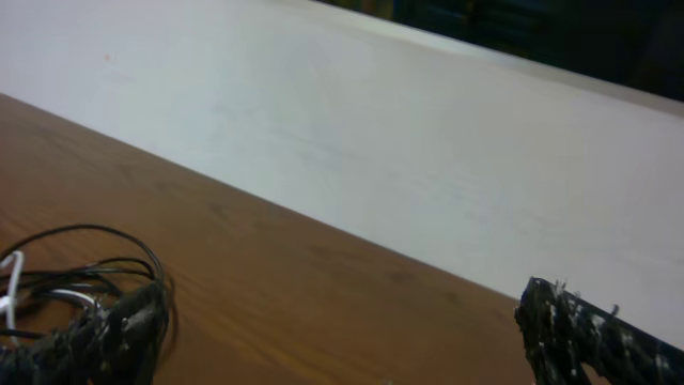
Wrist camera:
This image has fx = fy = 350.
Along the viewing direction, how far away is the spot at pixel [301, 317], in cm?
41.8 cm.
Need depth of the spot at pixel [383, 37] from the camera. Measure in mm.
566 mm.
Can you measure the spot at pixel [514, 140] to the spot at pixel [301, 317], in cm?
42.2 cm.
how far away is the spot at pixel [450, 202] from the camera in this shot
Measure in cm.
60.2 cm.
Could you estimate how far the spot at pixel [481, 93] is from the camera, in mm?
549 mm.
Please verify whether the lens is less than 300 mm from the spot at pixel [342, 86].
No.
